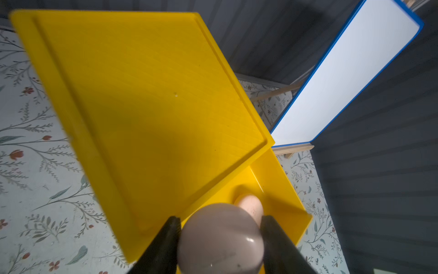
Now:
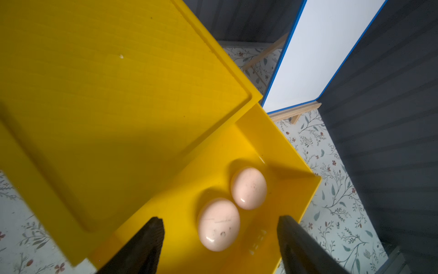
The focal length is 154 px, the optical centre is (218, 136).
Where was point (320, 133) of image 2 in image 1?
[309, 171]
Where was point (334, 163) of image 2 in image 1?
[319, 201]
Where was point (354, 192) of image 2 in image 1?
[333, 231]
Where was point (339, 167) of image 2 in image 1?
[322, 206]
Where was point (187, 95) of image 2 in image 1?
[220, 134]
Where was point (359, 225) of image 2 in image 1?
[335, 264]
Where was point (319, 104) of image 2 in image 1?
[312, 146]
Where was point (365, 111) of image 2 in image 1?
[350, 158]
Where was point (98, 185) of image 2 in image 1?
[152, 200]
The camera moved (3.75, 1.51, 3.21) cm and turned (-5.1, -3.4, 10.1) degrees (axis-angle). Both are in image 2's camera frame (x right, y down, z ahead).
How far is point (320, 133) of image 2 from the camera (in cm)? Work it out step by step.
In image 1: (309, 171)
Lens distortion: small
Corrected for the turn = (309, 171) rotated by (5.1, 3.4, -10.1) degrees = (324, 140)
Parallax in y = 140 - 133 = 7 px, too small to triangulate
Estimated depth: about 50.2 cm
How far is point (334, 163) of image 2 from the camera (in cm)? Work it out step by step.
In image 1: (319, 201)
Lens distortion: small, but non-square pixels can throw off triangulation
Estimated depth: about 48.2 cm
